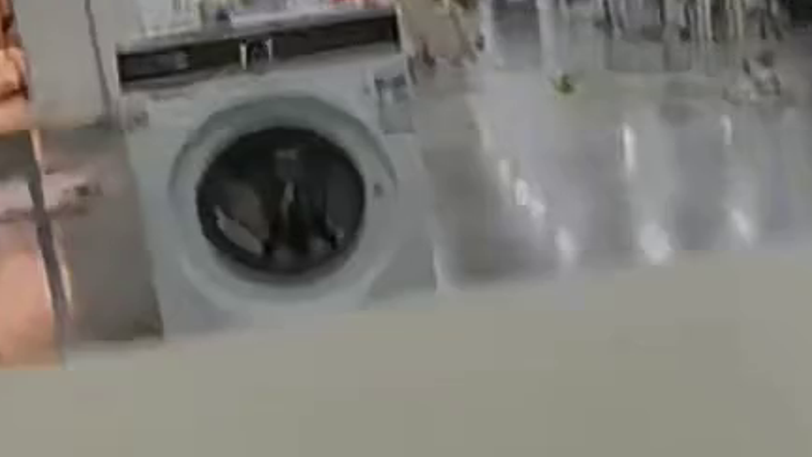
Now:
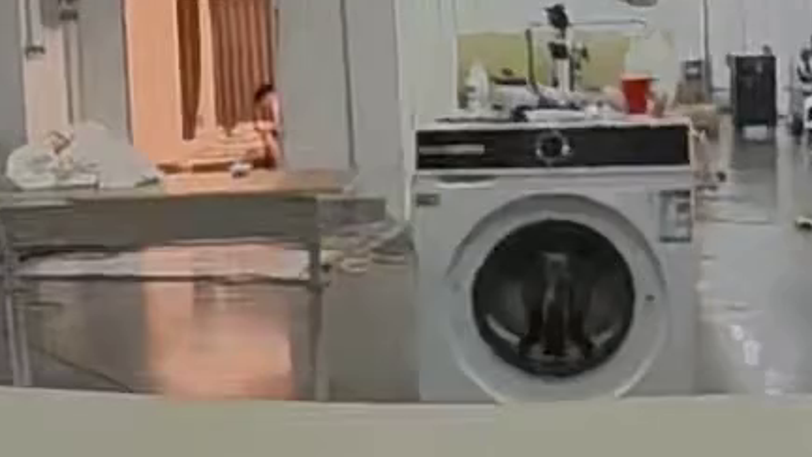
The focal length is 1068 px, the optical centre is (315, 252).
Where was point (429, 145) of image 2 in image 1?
[132, 65]
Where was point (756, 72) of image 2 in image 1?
out of view
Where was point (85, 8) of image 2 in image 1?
out of view
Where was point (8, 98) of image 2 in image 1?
out of view
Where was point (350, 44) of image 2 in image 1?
out of view
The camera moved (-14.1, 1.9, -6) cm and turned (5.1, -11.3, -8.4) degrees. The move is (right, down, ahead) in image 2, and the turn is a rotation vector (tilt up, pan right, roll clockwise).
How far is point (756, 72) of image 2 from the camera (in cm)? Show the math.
In image 1: out of view, so can't triangulate
Depth ≈ 802.2 cm
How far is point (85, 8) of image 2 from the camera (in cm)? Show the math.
In image 1: out of view, so can't triangulate
Depth ≈ 762.8 cm
